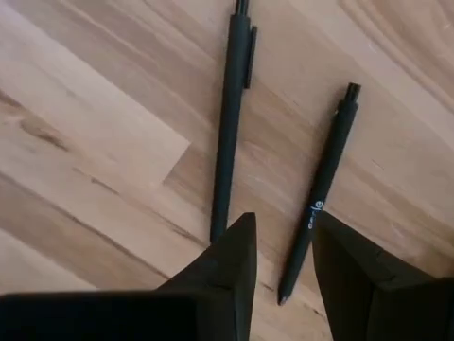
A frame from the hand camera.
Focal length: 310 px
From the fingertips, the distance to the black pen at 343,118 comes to 0.075 meters.
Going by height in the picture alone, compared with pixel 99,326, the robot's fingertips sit higher.
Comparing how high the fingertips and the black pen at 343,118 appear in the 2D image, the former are lower.
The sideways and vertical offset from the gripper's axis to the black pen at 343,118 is 0.036 meters to the right and 0.026 meters up.
